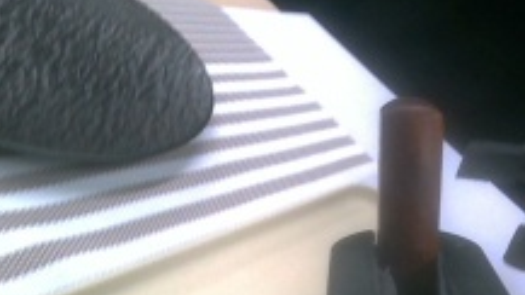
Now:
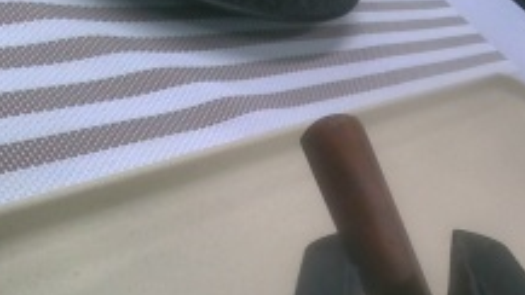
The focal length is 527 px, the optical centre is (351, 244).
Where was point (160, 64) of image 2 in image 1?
out of view
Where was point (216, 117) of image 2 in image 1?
[24, 267]
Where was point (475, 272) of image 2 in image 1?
on the gripper
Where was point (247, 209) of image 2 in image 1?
out of view
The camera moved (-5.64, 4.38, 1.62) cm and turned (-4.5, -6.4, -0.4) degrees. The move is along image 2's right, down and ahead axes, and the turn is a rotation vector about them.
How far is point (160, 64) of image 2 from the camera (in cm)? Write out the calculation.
Match in image 1: out of view, so can't triangulate
Depth ≈ 22.3 cm
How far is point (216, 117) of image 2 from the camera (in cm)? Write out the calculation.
Match in image 1: (24, 267)
Lens distortion: small
Without the rotation = (24, 267) rotated by (4.5, 6.4, 0.4) degrees = (101, 223)
Shift in x = 101 − 216 = -115 px
Pixels from centre = 101 − 351 = -250 px
Depth = (focal length × move right − pixels from centre × move ahead) / shift = (527 × (-5.64) − (-250) × 1.62) / (-115) = (-2972.28 − (-405)) / (-115) = -2567.28 / (-115) = 22.3 cm
